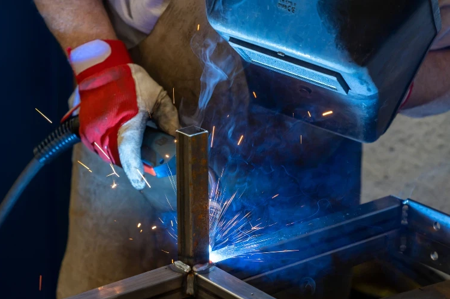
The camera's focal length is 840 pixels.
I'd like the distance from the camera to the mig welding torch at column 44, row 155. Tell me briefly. The mig welding torch at column 44, row 155 is at a depth of 135.1 cm.
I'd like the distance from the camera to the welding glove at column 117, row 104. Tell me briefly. The welding glove at column 117, row 104 is at a depth of 125.6 cm.
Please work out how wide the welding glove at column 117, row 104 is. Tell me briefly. The real-world width of the welding glove at column 117, row 104 is close to 13.4 cm.
